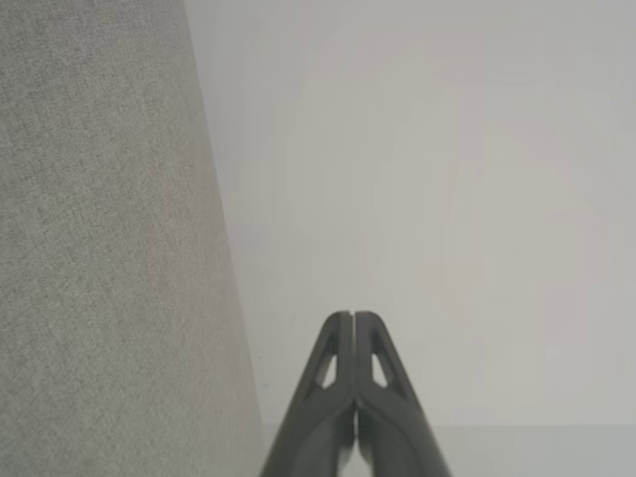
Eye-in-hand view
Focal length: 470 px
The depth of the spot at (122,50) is 271 millimetres.
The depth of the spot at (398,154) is 623 millimetres.
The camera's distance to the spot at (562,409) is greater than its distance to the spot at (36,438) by 578 millimetres.
